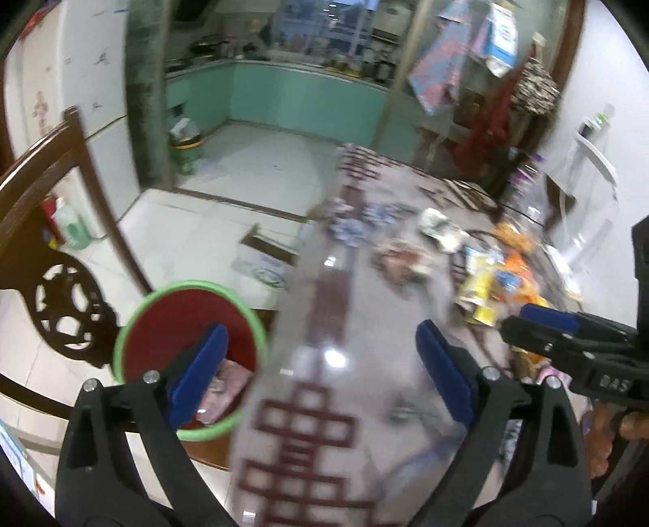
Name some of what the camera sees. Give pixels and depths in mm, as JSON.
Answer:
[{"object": "green bin", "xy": [134, 324], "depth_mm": 307}]

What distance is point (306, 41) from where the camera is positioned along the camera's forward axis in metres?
2.085

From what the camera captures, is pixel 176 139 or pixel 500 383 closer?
pixel 500 383

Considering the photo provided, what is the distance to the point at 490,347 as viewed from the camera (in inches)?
12.44

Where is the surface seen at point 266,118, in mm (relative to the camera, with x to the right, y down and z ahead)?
(-619, -1480, 2399)

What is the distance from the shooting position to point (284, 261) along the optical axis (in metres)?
1.066

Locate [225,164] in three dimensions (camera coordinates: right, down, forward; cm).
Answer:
(-78.4, -71.9, 181.0)

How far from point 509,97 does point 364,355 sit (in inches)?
46.25

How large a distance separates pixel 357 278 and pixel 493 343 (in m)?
0.260

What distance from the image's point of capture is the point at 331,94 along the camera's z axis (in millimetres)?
2120

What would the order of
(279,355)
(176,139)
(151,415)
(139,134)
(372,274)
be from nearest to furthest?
(151,415), (279,355), (372,274), (139,134), (176,139)

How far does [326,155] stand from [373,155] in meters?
1.697

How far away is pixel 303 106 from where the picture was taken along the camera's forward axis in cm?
225.7

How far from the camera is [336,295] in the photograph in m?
0.328

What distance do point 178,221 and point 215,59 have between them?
1.820 meters

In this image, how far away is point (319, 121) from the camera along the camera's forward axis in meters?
2.360

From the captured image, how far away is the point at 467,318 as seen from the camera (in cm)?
33.8

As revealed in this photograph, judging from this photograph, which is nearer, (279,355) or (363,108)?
(279,355)
